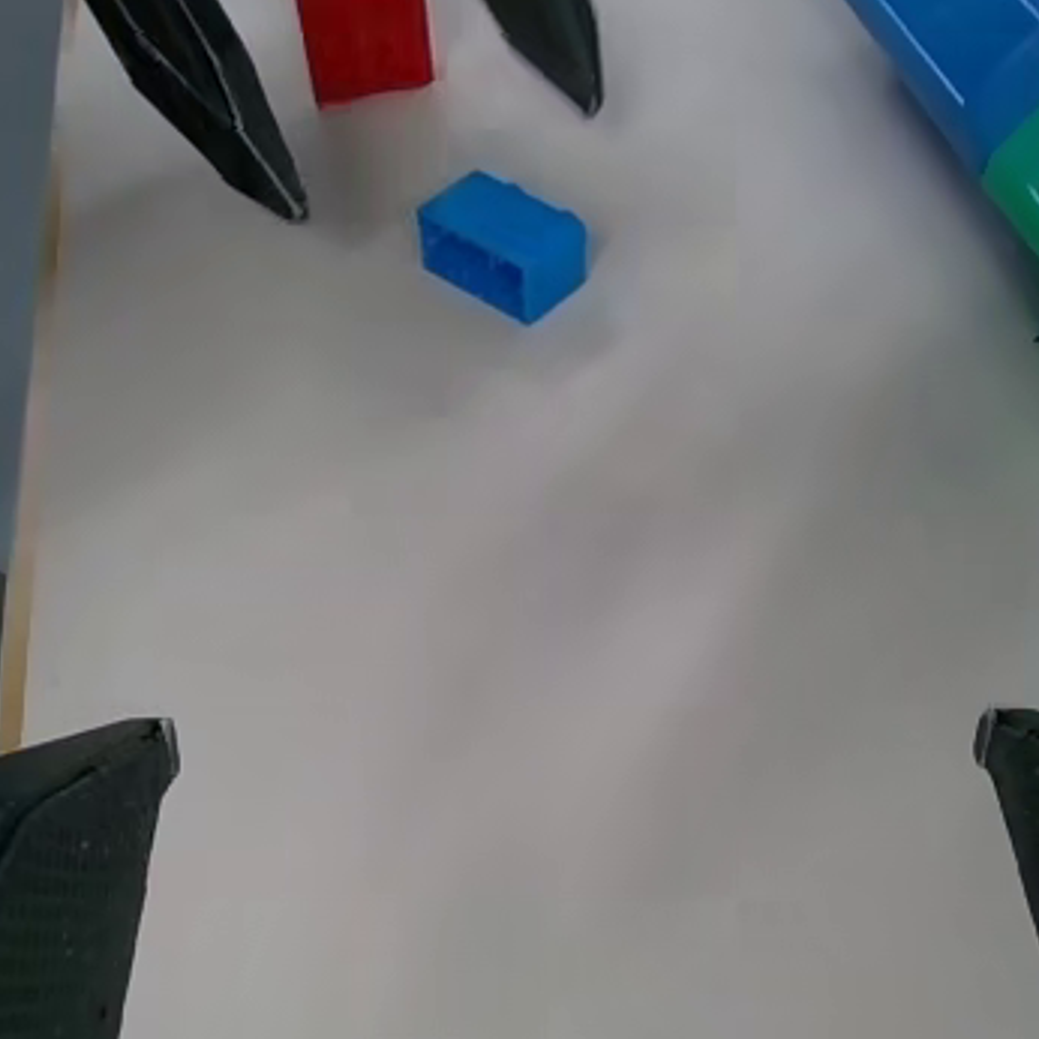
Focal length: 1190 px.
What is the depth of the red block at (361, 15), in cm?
29.3
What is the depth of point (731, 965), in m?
0.172
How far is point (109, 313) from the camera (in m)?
0.265
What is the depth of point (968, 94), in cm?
23.7
